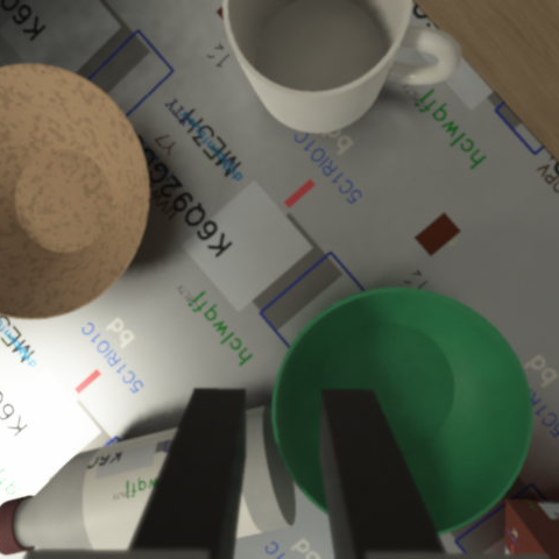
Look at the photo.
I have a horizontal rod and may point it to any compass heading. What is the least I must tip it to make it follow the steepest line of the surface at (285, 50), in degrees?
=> 0°.
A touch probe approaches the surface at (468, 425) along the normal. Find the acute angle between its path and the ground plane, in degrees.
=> 40°.
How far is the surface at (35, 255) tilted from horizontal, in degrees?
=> 43°.
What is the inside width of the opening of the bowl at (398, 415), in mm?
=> 121 millimeters.
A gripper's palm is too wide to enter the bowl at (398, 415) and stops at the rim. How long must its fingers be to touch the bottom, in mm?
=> 50 millimeters.
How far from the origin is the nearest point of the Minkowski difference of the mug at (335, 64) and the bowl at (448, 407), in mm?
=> 90 millimeters.
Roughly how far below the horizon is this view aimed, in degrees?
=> 84°.
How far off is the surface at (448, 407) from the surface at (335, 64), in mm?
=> 207 millimeters.
